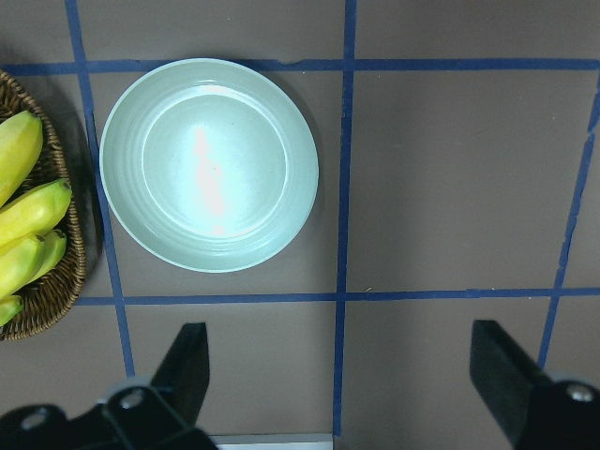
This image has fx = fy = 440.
| depth to the plate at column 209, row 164 | 41.6 cm. |
| up/down move to align with the plate (tool frame) | Up by 4.0 cm. |
| fingertip-to-plate lateral offset | Left by 11.0 cm. |
